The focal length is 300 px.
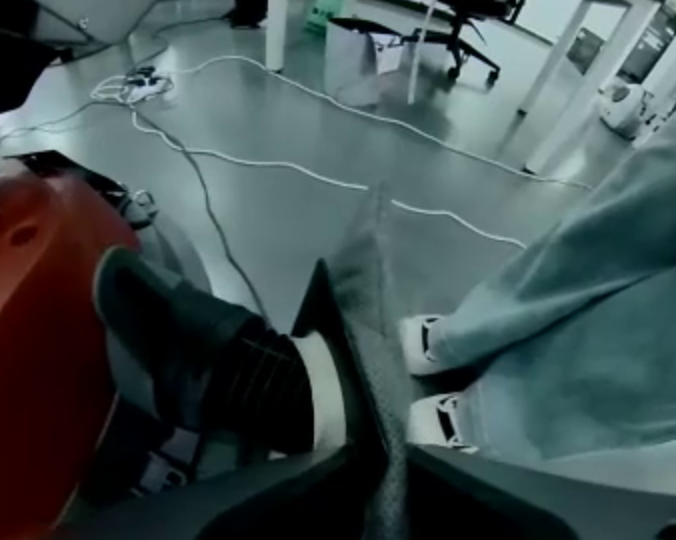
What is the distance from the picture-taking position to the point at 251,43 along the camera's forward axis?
144.3 cm

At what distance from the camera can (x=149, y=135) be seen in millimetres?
888

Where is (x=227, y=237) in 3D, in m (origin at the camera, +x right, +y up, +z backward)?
(-0.257, 0.078, -0.692)

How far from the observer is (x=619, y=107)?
1662 millimetres

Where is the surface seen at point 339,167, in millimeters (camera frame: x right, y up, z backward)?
(0, 306, -882)

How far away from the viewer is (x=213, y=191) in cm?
76.8

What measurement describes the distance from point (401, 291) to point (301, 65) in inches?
49.15

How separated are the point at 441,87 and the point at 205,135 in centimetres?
119.0

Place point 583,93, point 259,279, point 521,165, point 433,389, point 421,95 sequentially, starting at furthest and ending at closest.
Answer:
point 421,95
point 521,165
point 583,93
point 259,279
point 433,389

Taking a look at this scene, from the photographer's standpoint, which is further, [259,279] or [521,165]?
[521,165]

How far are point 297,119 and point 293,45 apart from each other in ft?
2.805

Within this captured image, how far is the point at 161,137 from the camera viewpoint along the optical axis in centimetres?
88.6

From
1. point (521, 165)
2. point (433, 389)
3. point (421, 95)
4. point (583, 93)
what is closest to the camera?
point (433, 389)

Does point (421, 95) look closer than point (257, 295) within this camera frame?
No

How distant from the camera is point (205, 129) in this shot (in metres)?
0.926

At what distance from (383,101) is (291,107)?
0.393 meters

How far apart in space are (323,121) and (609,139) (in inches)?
84.69

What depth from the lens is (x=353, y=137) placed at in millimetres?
986

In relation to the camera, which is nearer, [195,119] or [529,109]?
[195,119]

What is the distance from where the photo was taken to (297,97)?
1106mm

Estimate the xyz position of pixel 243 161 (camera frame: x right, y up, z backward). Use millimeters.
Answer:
(-276, 315, -849)

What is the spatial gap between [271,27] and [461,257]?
120.1 cm

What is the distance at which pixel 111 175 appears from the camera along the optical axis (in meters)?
0.772
